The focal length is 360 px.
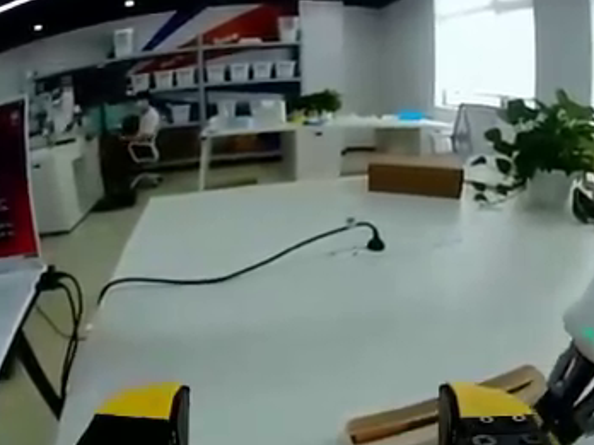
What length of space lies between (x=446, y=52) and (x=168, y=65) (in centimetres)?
405.2

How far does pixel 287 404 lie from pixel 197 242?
504 millimetres

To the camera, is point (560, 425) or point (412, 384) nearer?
point (560, 425)

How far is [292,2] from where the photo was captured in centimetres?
510.1

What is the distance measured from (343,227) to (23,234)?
645 mm

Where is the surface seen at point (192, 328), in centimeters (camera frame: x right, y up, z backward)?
(-15.7, -15.5, -50.3)

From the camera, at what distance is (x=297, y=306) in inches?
21.25

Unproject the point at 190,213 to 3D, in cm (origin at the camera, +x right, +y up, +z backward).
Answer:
(-30.0, 2.4, -98.5)

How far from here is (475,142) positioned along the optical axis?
2.103 metres

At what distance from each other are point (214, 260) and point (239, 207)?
1.029 ft

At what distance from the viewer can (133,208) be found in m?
3.953

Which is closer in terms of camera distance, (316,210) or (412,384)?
(412,384)

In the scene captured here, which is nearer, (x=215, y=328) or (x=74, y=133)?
(x=215, y=328)

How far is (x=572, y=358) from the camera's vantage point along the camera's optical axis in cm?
21.7

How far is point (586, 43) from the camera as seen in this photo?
1.914 m

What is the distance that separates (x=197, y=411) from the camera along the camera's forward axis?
1.158 ft

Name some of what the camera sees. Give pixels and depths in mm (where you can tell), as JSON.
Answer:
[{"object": "potted plant", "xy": [545, 142], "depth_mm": 796}, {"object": "black cable", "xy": [239, 273]}, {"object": "case", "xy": [408, 427], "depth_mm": 306}]

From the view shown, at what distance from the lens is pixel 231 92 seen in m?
5.337
